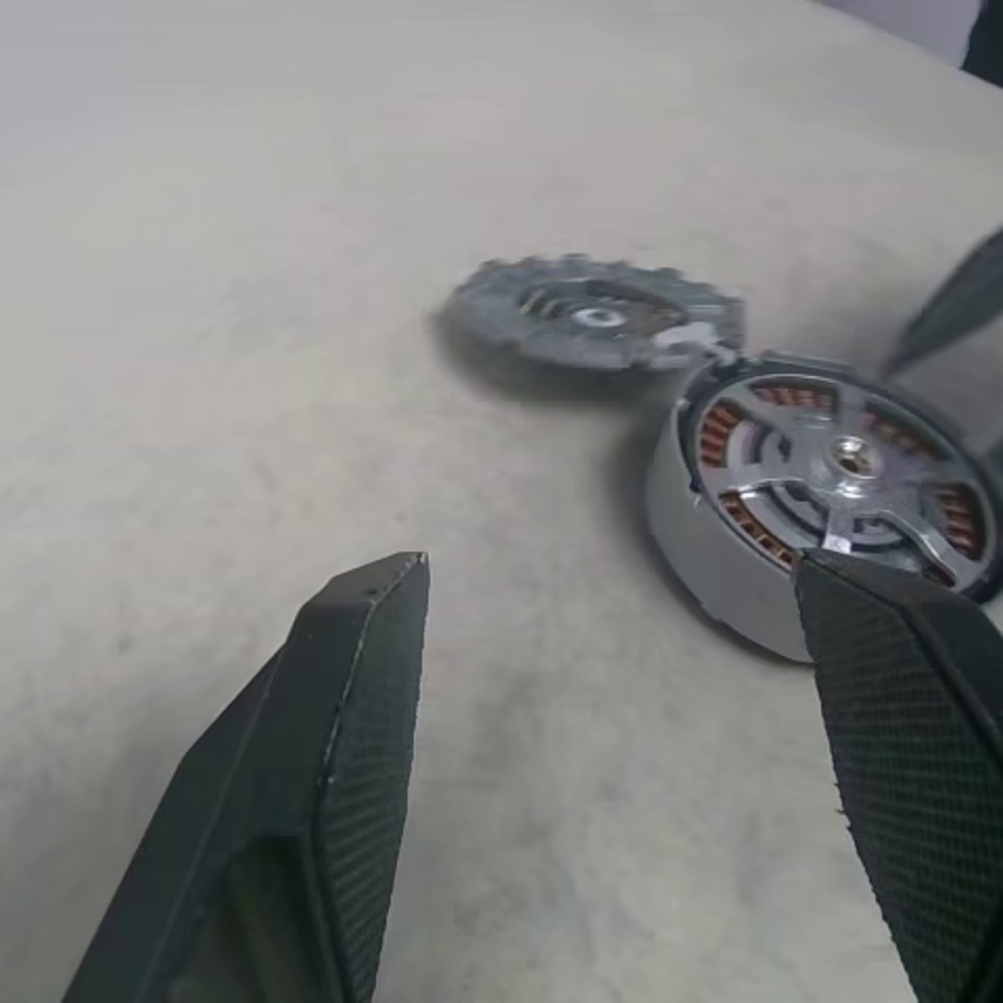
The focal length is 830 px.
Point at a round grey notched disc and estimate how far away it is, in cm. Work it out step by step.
Pixel: (573, 312)
Edges: (457, 292), (742, 338)
Apparent span = sqrt((742 - 457)^2 + (338 - 292)^2) = 289 px
True span ≈ 8.5 cm
Distance = focal length * true span / apparent span = 830 * 8.5 / 289 = 24.4 cm
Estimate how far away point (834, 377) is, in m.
0.229
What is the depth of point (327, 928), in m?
0.063
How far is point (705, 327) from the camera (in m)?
0.239
